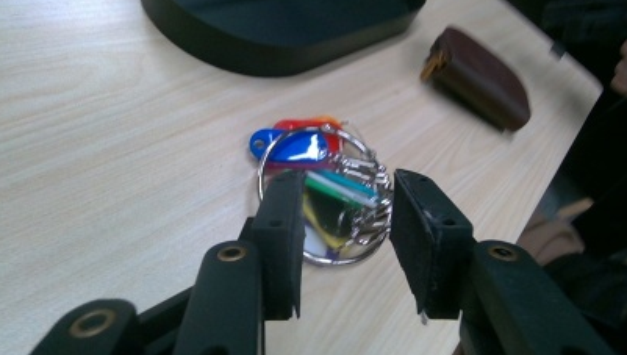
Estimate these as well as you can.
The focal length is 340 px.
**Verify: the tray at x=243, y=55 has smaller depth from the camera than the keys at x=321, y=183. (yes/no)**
no

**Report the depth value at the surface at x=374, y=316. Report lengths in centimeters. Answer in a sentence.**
The surface at x=374, y=316 has a depth from the camera of 17.9 centimeters.

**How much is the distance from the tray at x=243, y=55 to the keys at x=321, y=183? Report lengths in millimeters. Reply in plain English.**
Straight-line distance, the tray at x=243, y=55 to the keys at x=321, y=183: 104 millimeters.

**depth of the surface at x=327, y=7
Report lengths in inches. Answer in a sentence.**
The surface at x=327, y=7 lies at roughly 12.6 inches from the camera.

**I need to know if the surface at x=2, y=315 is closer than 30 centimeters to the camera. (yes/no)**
yes

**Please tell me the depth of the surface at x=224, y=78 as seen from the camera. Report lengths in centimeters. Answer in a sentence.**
Measured from the camera, the surface at x=224, y=78 is 22.6 centimeters away.

